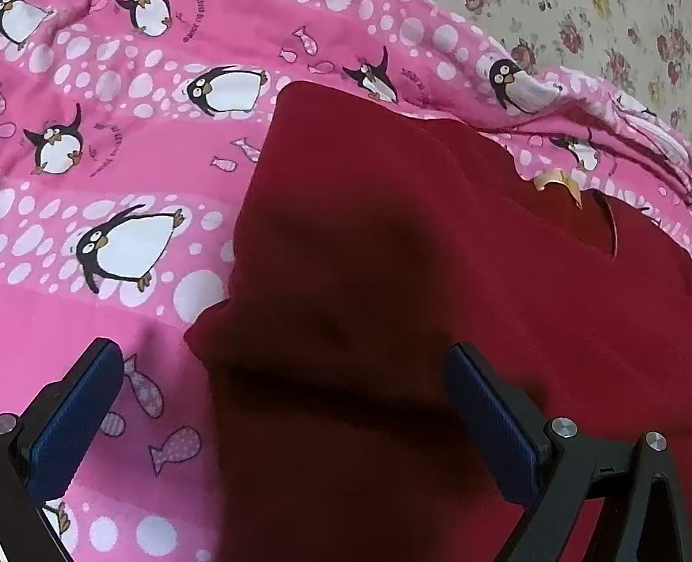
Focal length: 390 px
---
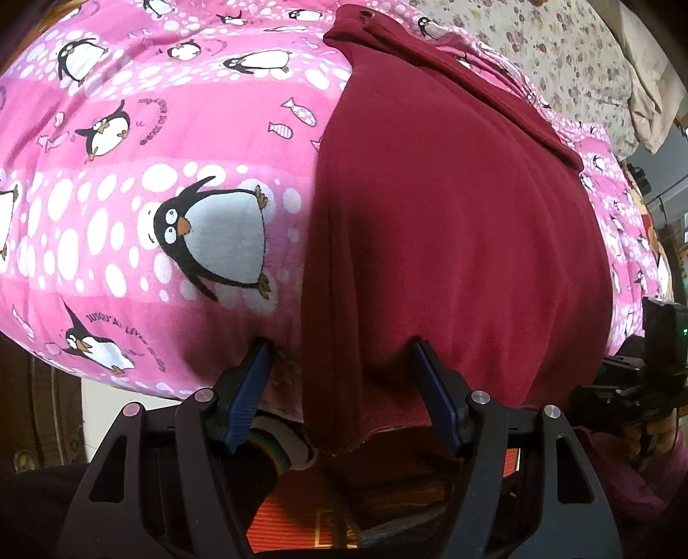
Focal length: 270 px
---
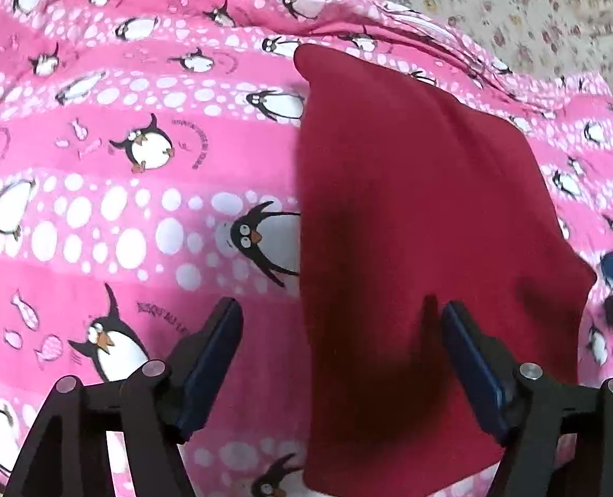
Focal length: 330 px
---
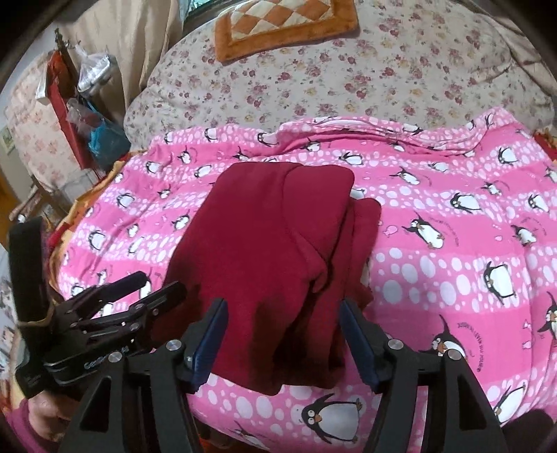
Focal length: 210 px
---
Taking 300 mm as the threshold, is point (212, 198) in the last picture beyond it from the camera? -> No.
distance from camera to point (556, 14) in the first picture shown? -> 237 mm.
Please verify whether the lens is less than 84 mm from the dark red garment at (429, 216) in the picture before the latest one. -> No.
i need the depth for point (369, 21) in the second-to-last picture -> 340 mm.
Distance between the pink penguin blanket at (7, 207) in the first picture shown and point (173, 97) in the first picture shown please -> 134 mm.
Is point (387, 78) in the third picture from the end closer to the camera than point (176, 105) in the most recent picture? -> Yes.
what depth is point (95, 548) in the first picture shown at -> 84 mm.
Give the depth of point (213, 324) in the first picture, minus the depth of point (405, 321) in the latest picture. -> -34 mm.
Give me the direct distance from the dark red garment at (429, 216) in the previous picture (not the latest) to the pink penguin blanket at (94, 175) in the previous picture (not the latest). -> 207 mm.
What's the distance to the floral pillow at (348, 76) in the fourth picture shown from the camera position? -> 367 mm.
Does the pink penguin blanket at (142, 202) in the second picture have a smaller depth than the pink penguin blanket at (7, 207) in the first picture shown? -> Yes.
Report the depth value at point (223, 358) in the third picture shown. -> 96 mm.
